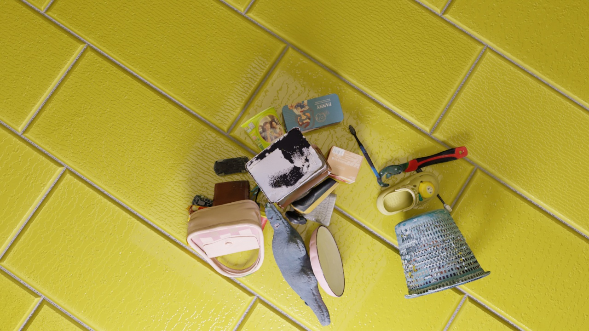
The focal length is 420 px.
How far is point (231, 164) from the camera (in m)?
1.202
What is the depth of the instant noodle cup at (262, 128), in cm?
119.7
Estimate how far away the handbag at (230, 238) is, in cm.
113.2
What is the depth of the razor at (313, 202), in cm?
112.2
